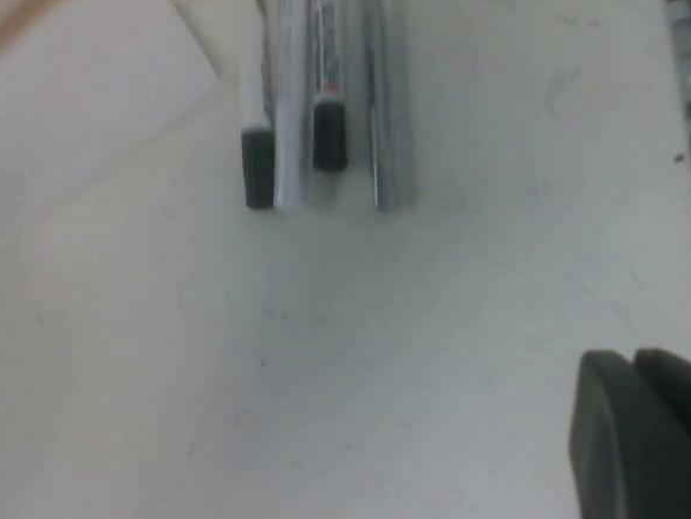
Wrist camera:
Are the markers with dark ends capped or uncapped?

They look capped.

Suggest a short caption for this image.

Markers lined up on a scuffed white surface

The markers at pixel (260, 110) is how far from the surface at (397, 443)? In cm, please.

17.3 cm

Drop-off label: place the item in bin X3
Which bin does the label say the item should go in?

Bin X3

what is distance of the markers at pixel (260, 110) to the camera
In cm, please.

35.4 cm

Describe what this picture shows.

A scuffed, pale surface with a row of markers and pen-like items at the top, a white sheet-like object at the upper left, and dark gripper fingers at the lower right.

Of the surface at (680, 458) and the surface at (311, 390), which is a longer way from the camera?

the surface at (311, 390)

